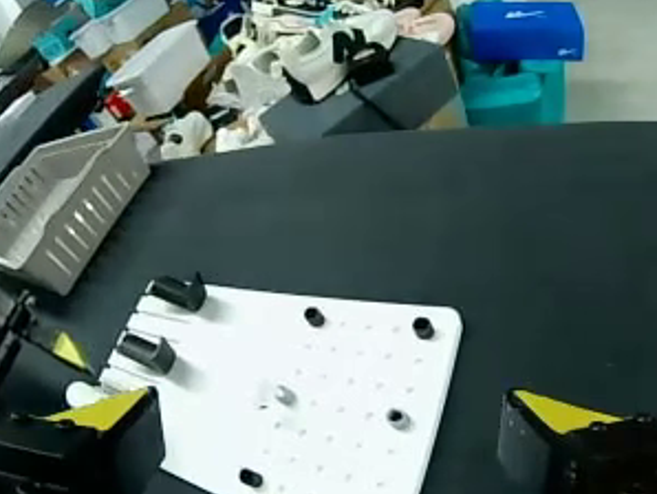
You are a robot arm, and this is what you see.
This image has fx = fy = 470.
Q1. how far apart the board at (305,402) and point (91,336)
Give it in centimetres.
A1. 27.8 centimetres

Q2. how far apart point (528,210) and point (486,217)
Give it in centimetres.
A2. 3.3 centimetres

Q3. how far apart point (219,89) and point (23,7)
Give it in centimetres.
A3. 449.1 centimetres

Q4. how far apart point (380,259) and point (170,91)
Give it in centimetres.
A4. 165.1 centimetres

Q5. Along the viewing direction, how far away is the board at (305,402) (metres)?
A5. I'd estimate 0.292 metres.

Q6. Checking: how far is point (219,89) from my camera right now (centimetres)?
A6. About 123.3 centimetres.

